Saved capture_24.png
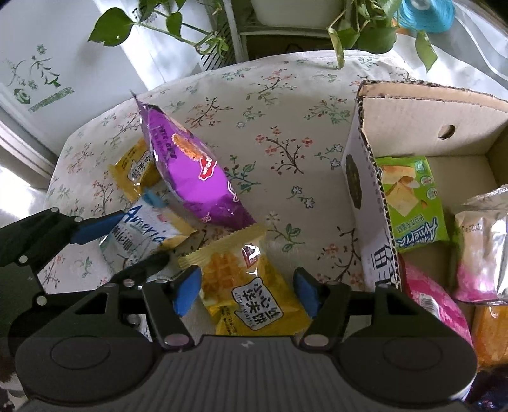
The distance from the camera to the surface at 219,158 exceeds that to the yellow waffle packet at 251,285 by eighty-six millimetres.
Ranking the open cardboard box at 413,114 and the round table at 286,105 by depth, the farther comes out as the round table.
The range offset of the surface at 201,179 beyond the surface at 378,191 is twenty-one millimetres.
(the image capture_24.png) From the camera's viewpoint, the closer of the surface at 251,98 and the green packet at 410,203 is the green packet at 410,203.
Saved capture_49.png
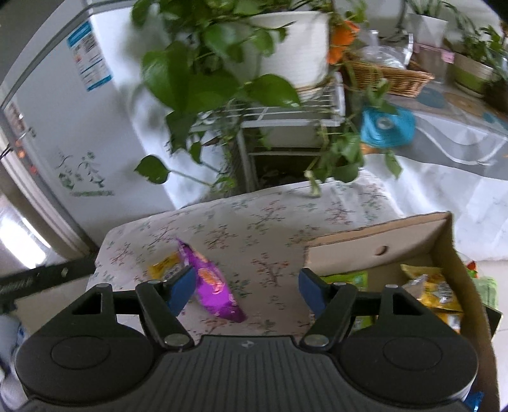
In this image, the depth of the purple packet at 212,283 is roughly two hundred thirty-five millimetres.
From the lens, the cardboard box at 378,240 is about two hundred thirty millimetres away.
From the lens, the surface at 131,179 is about four hundred seven millimetres away.
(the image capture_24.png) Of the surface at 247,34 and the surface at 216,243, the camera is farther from the surface at 247,34.
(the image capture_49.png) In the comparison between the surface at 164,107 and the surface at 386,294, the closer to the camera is the surface at 386,294.
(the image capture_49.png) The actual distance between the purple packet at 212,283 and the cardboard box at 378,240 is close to one hundred eighty-four millimetres.
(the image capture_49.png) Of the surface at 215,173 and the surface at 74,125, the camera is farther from the surface at 215,173.
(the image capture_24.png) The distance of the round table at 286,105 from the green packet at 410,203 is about one hundred sixty-two millimetres.
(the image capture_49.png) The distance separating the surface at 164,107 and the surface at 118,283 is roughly three hundred fifteen millimetres.
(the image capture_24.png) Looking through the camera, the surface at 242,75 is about two hundred sixty-nine millimetres away.
